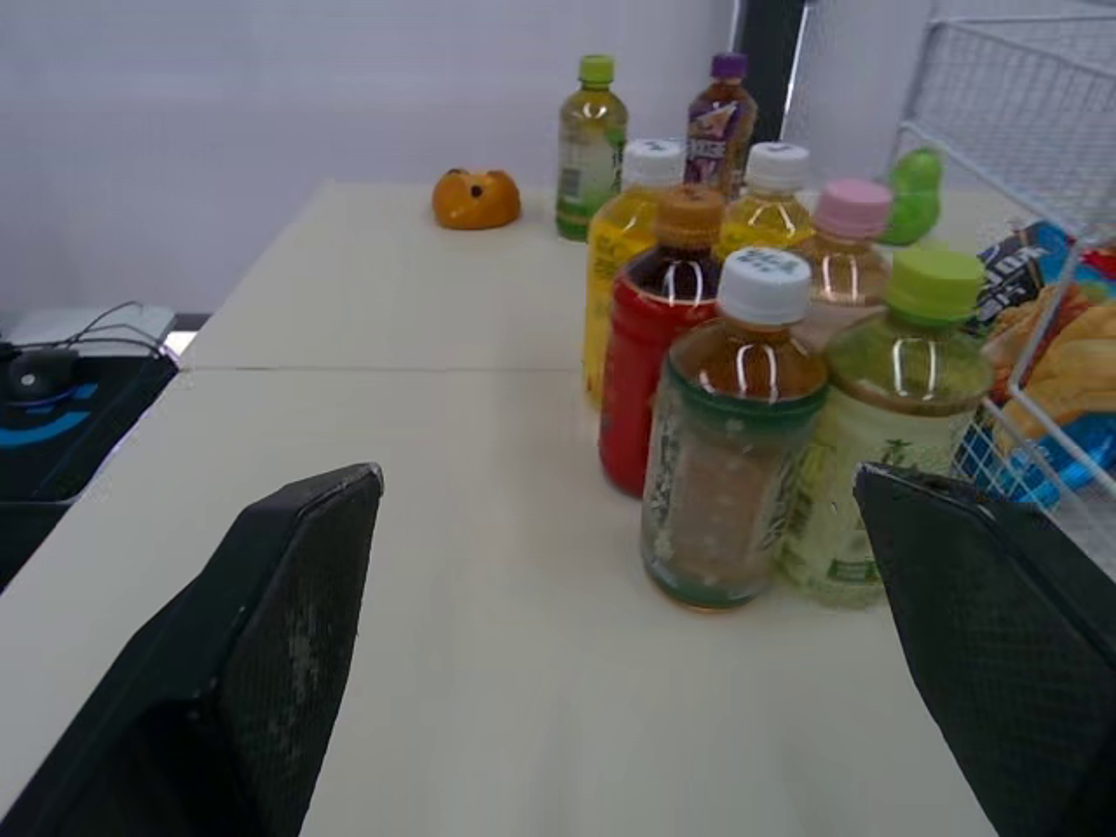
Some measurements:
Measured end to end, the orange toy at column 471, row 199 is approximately 8 cm.
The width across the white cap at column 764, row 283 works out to 3 cm.
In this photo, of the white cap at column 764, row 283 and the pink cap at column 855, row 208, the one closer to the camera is the white cap.
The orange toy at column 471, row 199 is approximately 5 cm in width.
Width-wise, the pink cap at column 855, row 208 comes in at 3 cm.
